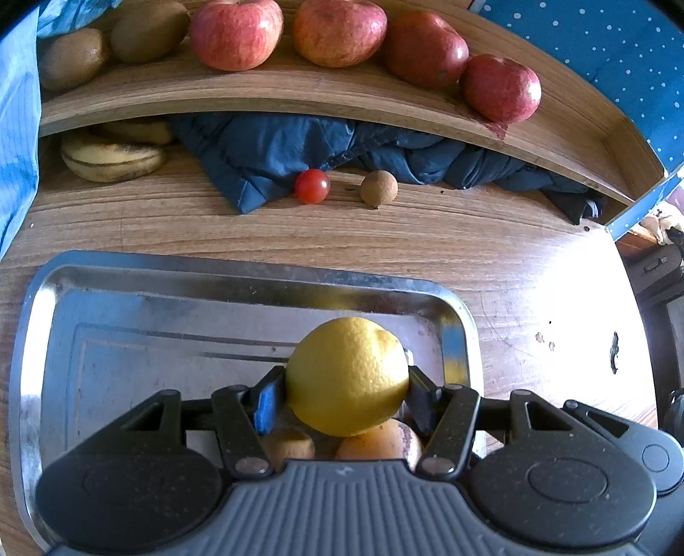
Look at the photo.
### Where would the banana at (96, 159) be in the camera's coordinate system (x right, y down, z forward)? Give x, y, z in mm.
(-180, -99, 160)

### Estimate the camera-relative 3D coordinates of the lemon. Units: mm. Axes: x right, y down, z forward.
(1, 29, 119)

